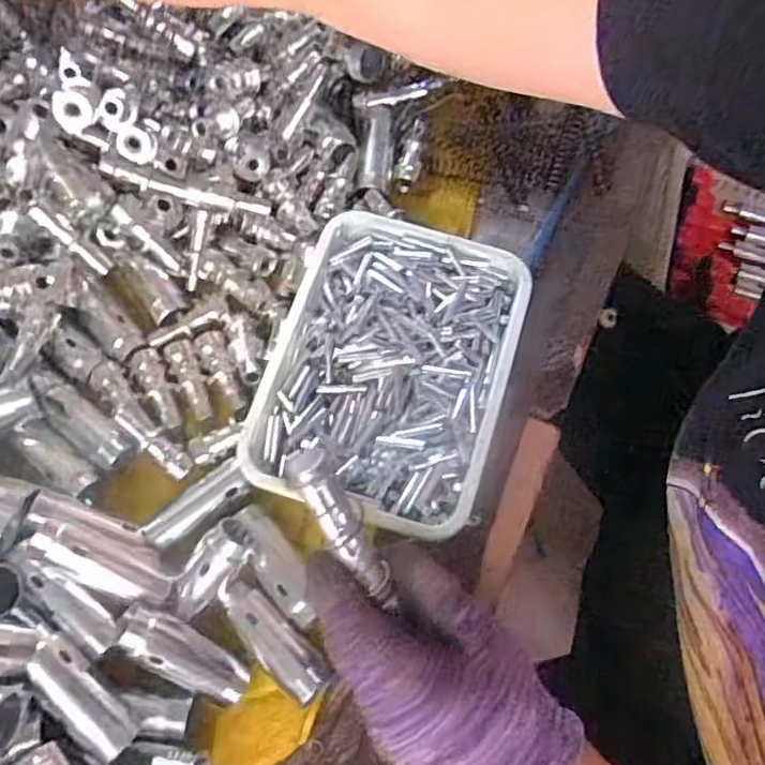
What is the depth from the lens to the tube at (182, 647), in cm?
33.8
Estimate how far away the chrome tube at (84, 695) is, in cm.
31.8
